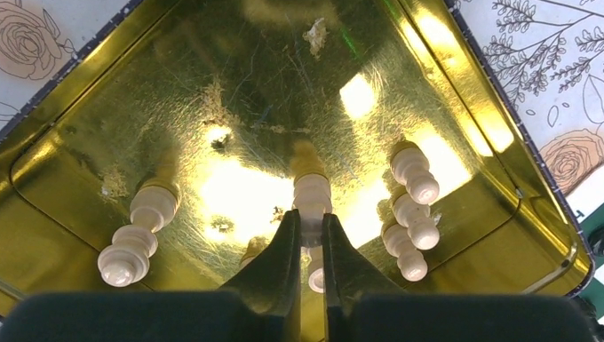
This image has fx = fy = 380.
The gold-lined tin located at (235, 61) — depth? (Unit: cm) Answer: Measured from the camera, the gold-lined tin located at (235, 61) is 14.5 centimetres away.
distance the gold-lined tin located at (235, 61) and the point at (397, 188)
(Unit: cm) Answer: The Euclidean distance from the gold-lined tin located at (235, 61) to the point at (397, 188) measures 8.9 centimetres.
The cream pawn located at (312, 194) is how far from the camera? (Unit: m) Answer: In camera coordinates, the cream pawn located at (312, 194) has a depth of 0.151 metres.
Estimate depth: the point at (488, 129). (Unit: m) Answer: The point at (488, 129) has a depth from the camera of 0.160 metres.
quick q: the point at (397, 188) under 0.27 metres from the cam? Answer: yep
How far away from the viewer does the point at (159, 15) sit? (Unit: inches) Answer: In camera coordinates, the point at (159, 15) has a depth of 5.4 inches.
